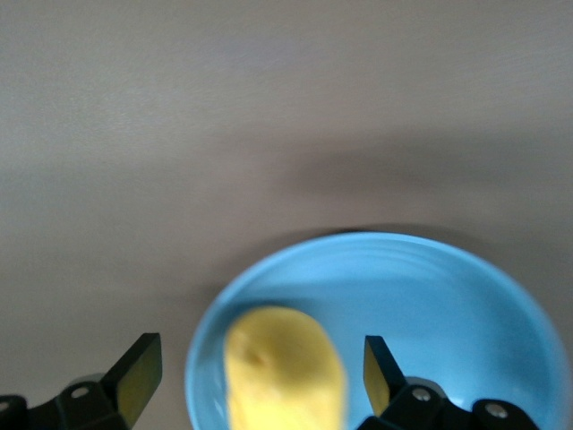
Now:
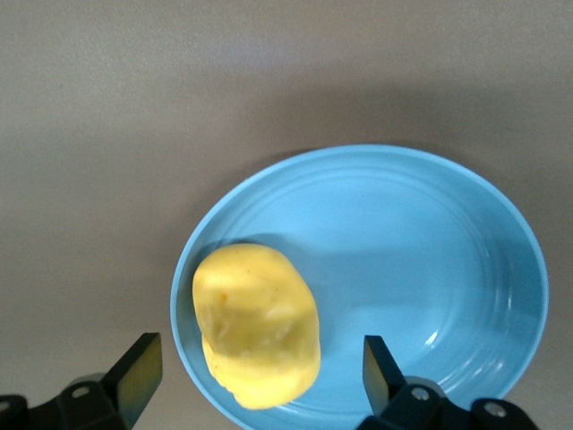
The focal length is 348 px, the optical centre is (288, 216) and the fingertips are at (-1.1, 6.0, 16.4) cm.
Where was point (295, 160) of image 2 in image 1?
[316, 244]
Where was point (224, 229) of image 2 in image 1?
[251, 295]
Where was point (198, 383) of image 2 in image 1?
out of view
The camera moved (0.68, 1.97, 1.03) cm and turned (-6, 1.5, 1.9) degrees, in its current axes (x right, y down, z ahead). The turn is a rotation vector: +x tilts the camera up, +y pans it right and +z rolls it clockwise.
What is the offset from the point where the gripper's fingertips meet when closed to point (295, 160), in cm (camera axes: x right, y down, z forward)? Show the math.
Same point in image 1: (316, 244)
Lens distortion: small
Corrected for the turn = (316, 244) rotated by (6, -1.5, -1.9) degrees = (307, 207)
Parallax in y = 207 − 160 = 47 px
Pixels from centre = 207 − 216 = -9 px
Depth = (focal length × move down − pixels from centre × move ahead) / parallax = (348 × 1.97 − (-9) × 1.03) / 47 = (685.56 − (-9.27)) / 47 = 694.83 / 47 = 14.8 cm
Right of the camera = (x − centre x) × depth / focal length = (295 − 288) × 14.8 / 348 = 0.3 cm
Down from the camera = (y − centre y) × depth / focal length = (160 − 216) × 14.8 / 348 = -2.4 cm
Offset = (right, down, depth) − fingertips = (0.3, -2.4, 14.8) − (-1.1, 6.0, 16.4) = (1.4, -8.4, -1.6) cm
If I closed now, would that point be between the fingertips? no
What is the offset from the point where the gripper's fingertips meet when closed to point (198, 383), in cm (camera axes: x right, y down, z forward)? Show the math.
Same point in image 1: out of view, so can't triangulate
Depth by eye ≈ 20.2 cm
Right of the camera = (x − centre x) × depth / focal length = (198 − 288) × 20.2 / 348 = -5.2 cm
Down from the camera = (y − centre y) × depth / focal length = (383 − 216) × 20.2 / 348 = 9.7 cm
Offset = (right, down, depth) − fingertips = (-5.2, 9.7, 20.2) − (-1.1, 6.0, 16.4) = (-4.1, 3.7, 3.8) cm
If I closed now, would that point be between the fingertips? no
